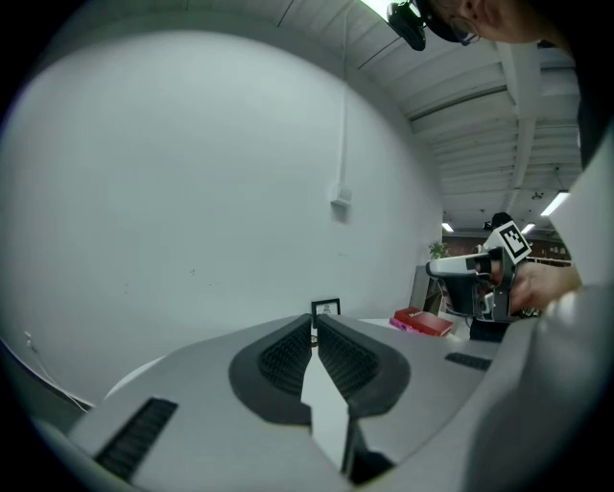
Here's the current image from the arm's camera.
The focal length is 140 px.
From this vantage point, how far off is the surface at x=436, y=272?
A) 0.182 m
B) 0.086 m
A) 0.182 m
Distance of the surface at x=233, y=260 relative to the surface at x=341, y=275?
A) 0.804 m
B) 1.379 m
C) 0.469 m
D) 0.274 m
C) 0.469 m
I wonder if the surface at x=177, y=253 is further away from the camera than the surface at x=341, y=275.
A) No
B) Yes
A) No
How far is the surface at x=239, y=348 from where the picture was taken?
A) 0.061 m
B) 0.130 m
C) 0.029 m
A) 0.061 m
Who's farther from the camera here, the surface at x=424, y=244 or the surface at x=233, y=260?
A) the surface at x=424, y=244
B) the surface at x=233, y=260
A) the surface at x=424, y=244
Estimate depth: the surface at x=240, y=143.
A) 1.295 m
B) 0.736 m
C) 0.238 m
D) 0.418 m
D) 0.418 m
